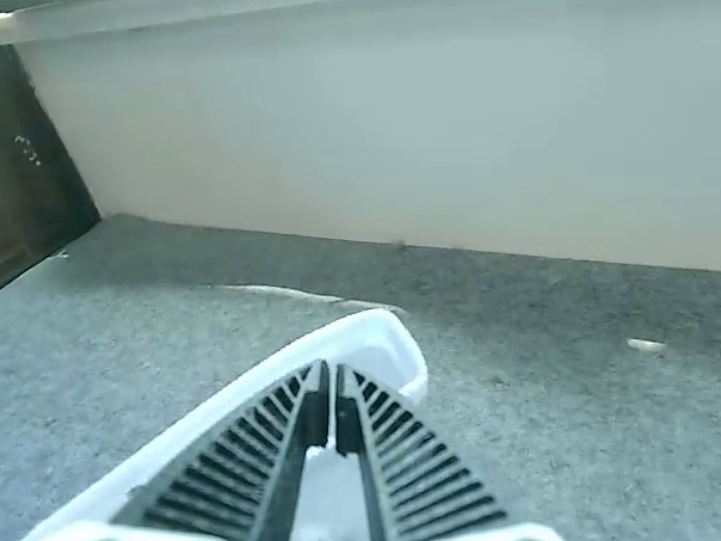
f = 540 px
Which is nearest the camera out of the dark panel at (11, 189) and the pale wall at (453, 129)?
The pale wall

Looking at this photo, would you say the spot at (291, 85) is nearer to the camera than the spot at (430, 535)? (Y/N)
N

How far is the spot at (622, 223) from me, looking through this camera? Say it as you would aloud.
Forty-three centimetres

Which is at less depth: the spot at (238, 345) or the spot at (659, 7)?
The spot at (659, 7)

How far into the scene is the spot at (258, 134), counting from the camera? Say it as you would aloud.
Fifty-four centimetres

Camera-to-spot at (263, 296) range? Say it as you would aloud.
Fifty-two centimetres

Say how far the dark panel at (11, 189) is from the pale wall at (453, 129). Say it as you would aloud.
Fifty-three centimetres

